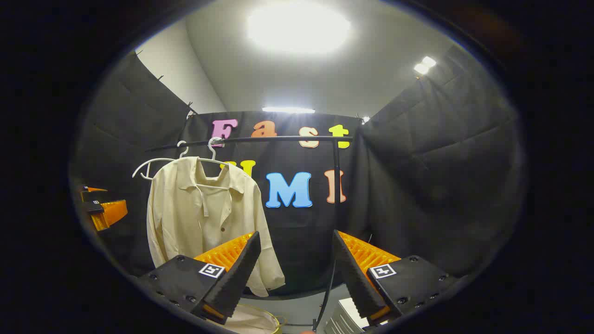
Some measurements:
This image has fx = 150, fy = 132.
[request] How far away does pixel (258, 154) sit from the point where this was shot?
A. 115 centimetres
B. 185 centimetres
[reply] A
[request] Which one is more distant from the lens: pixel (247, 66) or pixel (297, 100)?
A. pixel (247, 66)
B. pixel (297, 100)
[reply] B
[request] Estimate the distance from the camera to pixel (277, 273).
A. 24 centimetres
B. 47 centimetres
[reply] B
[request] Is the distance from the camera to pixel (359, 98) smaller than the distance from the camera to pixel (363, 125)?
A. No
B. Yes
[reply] A
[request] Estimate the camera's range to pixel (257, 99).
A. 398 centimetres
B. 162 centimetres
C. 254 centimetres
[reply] C
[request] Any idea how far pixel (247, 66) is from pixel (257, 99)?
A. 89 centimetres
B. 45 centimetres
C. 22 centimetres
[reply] A
